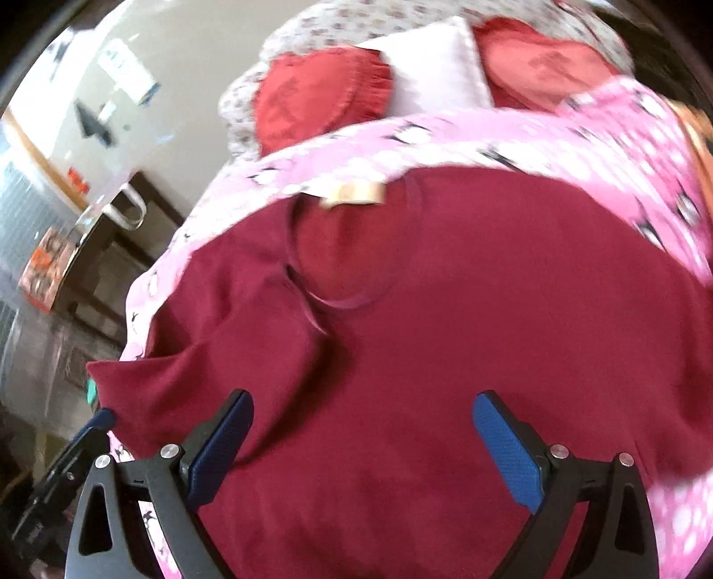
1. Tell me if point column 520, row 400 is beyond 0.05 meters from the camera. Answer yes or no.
Yes.
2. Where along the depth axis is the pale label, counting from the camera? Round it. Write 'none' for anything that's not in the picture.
0.19 meters.
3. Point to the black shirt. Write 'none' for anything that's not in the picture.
none
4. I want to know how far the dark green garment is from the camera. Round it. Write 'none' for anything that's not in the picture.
none
